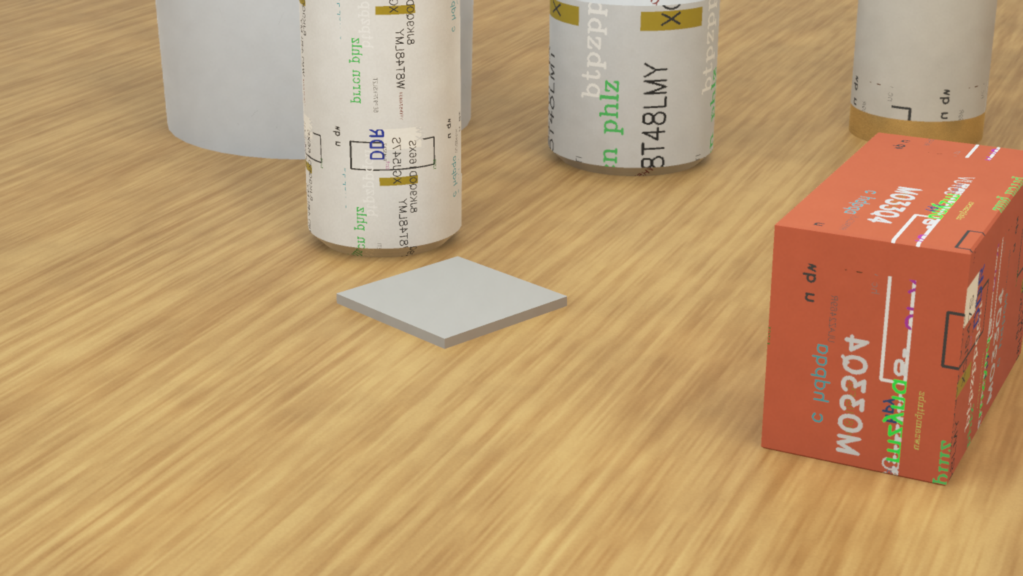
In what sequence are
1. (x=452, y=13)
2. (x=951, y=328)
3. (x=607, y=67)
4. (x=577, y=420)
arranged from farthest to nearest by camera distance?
(x=607, y=67) → (x=452, y=13) → (x=577, y=420) → (x=951, y=328)

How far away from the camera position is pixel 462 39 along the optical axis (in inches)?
34.69

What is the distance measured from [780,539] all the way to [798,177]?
14.37 inches

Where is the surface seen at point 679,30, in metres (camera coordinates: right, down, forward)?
(0.079, -0.122, 0.795)

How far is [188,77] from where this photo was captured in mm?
856

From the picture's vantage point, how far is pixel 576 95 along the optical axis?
81.3 cm

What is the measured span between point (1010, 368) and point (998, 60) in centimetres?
51.1

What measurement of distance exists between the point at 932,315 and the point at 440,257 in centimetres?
26.2

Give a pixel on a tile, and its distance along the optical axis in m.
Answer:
[451,301], 0.650 m

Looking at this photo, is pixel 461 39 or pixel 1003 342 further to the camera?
pixel 461 39

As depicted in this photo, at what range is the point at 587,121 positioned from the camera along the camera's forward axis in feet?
2.668

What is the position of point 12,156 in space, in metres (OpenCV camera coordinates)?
(-0.252, -0.067, 0.850)

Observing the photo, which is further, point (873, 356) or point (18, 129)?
point (18, 129)

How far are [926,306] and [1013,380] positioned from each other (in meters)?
0.110

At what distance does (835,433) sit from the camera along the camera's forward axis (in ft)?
1.725

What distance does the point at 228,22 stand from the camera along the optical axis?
2.716ft

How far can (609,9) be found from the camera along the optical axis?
2.589 ft

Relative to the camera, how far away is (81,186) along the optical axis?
802 mm
